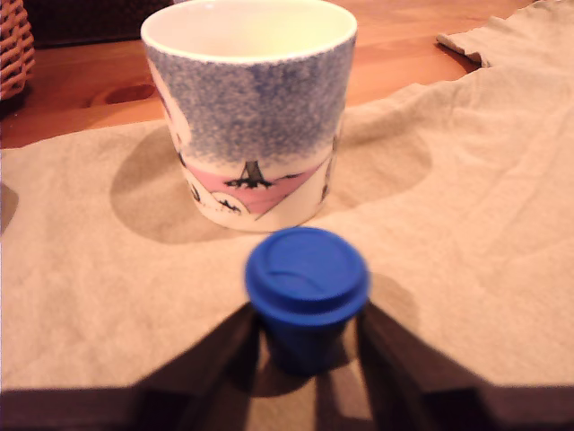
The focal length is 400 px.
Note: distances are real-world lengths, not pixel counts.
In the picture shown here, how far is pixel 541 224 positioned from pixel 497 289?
0.051m

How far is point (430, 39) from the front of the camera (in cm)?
38.7

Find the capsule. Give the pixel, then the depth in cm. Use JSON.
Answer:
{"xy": [307, 285], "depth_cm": 10.3}

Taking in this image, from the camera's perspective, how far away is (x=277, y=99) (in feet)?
0.444

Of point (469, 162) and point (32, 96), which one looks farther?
point (32, 96)

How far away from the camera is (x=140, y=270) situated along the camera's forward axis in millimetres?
161

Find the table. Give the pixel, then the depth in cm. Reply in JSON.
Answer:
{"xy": [98, 91], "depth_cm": 29.7}

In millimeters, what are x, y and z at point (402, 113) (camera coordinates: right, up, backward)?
(68, 64, -246)

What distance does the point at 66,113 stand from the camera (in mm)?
269

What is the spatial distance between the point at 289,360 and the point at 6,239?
134 mm

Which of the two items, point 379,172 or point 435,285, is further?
point 379,172

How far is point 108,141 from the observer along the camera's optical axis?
20.9 cm

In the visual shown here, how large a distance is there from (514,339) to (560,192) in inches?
3.98

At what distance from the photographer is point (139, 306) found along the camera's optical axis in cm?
14.8

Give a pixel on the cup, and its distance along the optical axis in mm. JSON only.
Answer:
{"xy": [252, 116], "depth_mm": 139}

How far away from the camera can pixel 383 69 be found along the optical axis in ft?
1.089

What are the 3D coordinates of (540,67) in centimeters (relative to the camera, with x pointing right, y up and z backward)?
(19.4, 11.7, -31.4)

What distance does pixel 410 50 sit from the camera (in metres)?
0.366

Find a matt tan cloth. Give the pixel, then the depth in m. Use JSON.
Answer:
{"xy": [466, 224], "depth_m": 0.184}

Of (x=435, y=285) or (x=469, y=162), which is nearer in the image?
(x=435, y=285)

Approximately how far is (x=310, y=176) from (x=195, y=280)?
0.063 m
